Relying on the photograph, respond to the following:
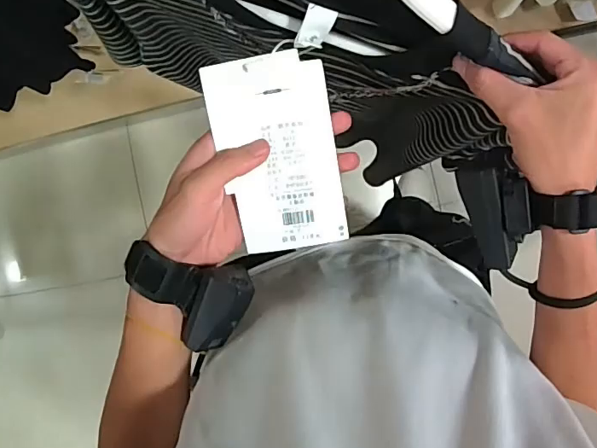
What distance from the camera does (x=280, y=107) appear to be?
35.4 centimetres

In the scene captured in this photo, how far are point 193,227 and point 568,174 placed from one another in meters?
0.24

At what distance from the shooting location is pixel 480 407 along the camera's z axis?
10.76 inches

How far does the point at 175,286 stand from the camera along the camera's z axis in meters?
0.37

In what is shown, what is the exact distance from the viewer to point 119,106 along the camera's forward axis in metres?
1.25

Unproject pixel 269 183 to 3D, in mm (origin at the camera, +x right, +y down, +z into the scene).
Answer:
(-20, -28, 366)

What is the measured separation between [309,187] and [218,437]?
179mm

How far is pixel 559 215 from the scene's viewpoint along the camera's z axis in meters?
0.29

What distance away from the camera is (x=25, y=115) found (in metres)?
1.21

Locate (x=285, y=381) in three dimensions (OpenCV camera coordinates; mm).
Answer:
(-9, 95, 305)

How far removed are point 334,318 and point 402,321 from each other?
0.05 m

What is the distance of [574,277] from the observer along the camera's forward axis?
0.988ft

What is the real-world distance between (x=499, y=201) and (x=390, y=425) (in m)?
0.15

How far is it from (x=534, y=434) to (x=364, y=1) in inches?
10.93

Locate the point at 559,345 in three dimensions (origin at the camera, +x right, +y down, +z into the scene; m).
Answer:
(0.177, 0.089, 0.326)

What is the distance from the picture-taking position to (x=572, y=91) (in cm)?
27.1

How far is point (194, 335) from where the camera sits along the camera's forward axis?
373mm
